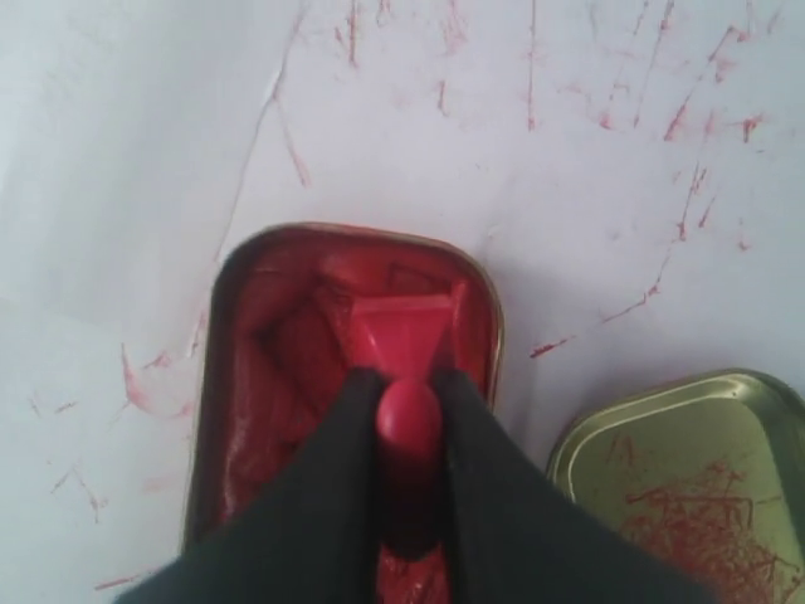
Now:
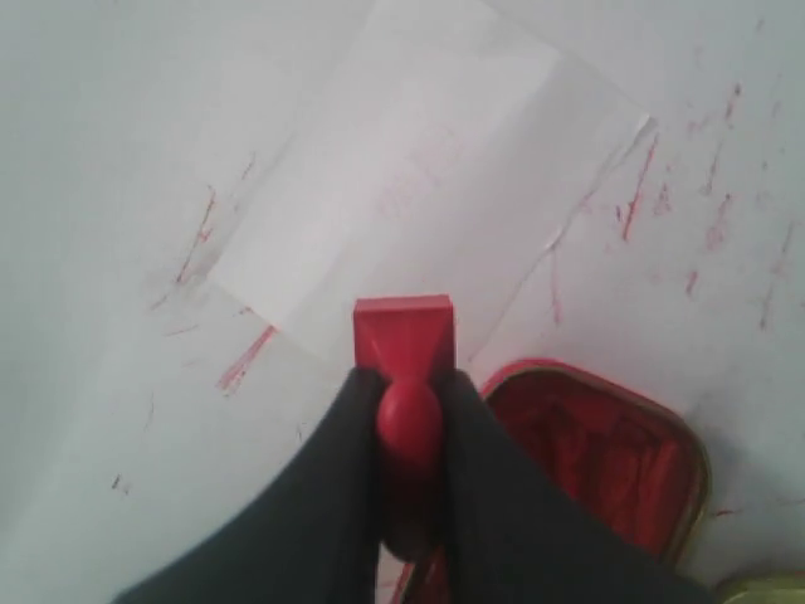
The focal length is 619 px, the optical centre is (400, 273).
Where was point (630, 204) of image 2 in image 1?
[349, 21]
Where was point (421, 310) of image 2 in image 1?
moved
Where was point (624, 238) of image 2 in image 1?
[352, 63]
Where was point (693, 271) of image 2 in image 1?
[440, 81]
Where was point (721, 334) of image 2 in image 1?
[489, 145]
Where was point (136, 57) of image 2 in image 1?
out of view
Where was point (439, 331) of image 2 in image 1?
moved
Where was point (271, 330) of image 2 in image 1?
out of view
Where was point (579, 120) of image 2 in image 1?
out of view
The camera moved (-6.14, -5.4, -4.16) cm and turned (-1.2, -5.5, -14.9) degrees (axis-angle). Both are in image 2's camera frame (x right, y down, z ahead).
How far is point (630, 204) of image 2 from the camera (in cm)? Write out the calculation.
Match in image 1: (349, 21)
Lens distortion: small
With the camera's turn undone = (349, 21) rotated by (1.2, 5.5, 14.9) degrees = (477, 8)
Shift in y = 8 − 204 = -196 px
Pixels from centre = 8 − 273 = -265 px
Depth = (focal length × move down − pixels from centre × move ahead) / shift = (619 × (-5.4) − (-265) × (-4.16)) / (-196) = (-3342.6 − 1102.4) / (-196) = -4445 / (-196) = 22.7 cm
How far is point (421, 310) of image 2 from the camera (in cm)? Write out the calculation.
Match in image 1: it moved, so can't triangulate
Depth by eye ≈ 11.3 cm
